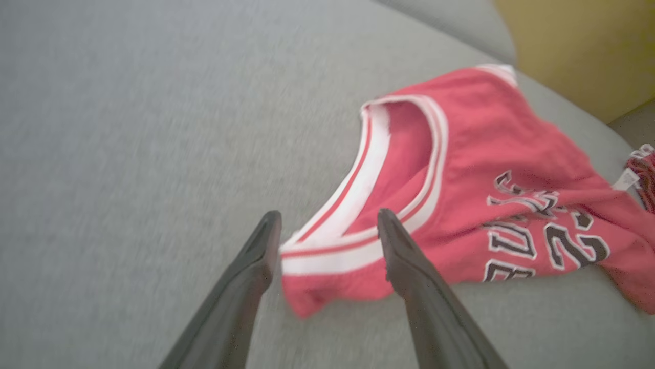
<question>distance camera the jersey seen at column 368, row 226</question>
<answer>Estimated at 15.5 centimeters.</answer>
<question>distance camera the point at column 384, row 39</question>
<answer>Estimated at 28.6 centimeters.</answer>
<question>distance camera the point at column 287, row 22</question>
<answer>Estimated at 24.2 centimeters.</answer>
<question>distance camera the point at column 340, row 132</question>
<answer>Estimated at 20.0 centimeters.</answer>
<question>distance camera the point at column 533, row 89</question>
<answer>Estimated at 39.7 centimeters.</answer>
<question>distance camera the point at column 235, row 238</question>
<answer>Estimated at 14.7 centimeters.</answer>
